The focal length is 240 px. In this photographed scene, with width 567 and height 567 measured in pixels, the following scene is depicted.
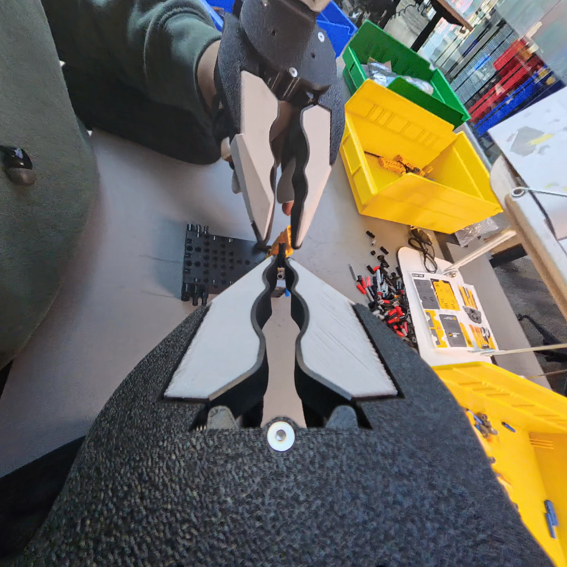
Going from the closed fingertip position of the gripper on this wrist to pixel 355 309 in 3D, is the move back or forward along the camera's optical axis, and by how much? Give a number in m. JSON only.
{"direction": "back", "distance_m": 0.058}

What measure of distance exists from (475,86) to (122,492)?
237.64 inches

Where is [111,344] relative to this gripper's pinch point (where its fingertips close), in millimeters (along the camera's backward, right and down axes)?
(-39, -139, 64)

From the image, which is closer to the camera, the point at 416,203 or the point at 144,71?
the point at 144,71

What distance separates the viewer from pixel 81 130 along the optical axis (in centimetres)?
23.6

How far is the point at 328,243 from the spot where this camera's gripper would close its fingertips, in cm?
21.1

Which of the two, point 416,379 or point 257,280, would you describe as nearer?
point 416,379

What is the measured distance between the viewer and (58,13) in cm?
22.7

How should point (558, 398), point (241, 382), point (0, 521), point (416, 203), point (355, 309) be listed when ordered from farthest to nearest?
point (416, 203) → point (558, 398) → point (0, 521) → point (355, 309) → point (241, 382)

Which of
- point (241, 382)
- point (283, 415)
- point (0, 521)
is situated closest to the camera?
point (241, 382)

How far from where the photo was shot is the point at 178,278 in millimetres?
236

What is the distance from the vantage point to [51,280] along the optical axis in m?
0.174

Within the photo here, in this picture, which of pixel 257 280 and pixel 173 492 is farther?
pixel 257 280

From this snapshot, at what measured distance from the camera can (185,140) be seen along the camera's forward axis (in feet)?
0.944

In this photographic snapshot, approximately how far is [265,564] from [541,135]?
44.6cm

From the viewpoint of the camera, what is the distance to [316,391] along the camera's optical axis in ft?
0.230

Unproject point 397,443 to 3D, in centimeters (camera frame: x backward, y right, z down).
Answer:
(-5.1, 2.4, 3.4)

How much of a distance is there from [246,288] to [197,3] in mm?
275

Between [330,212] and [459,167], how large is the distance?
0.359 metres

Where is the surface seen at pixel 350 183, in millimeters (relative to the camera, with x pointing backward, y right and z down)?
(-432, 121, -182)

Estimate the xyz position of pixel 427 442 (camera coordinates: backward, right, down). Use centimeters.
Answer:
(-5.4, 3.3, 3.6)

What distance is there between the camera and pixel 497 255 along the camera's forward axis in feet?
5.961

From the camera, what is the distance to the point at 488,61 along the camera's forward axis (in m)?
3.818

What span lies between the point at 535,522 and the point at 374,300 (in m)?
0.340

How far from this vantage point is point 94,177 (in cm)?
22.3

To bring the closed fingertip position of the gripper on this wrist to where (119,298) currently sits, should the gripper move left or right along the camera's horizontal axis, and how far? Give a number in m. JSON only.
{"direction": "left", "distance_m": 0.143}

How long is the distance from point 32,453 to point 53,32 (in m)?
0.375
